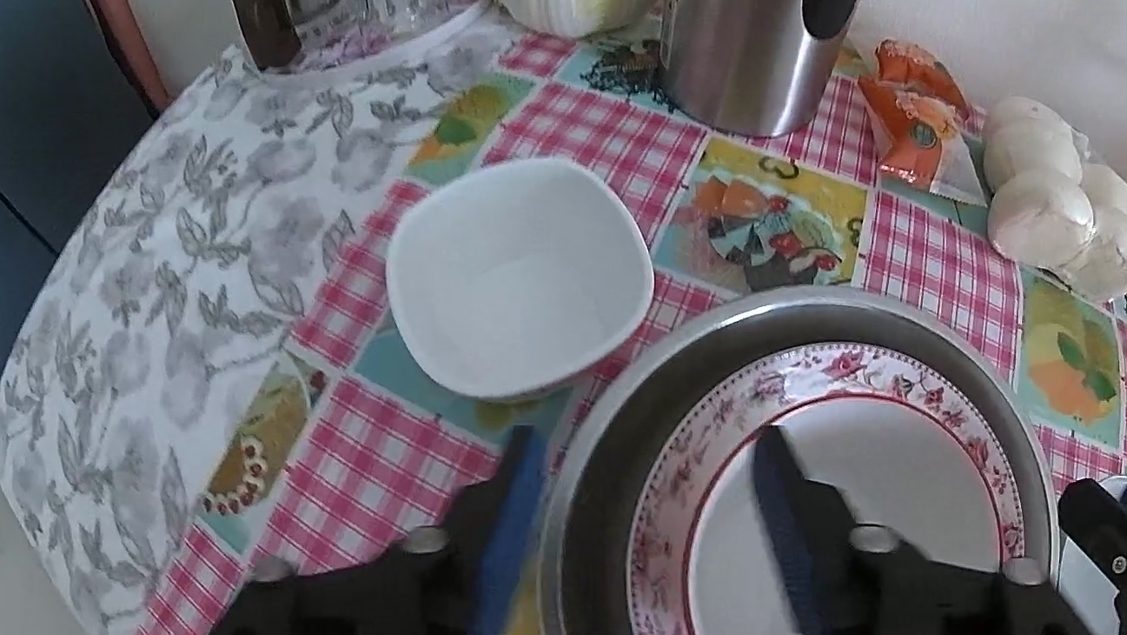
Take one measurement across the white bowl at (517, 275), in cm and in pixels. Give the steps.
True size ≈ 11.0 cm
Opposite edges: (404, 340), (629, 215)
Apparent size = √((629 − 404)² + (340 − 215)²) = 257 px
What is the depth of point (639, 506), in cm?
17.8
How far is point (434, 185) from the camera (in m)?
0.311
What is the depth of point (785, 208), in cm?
32.0
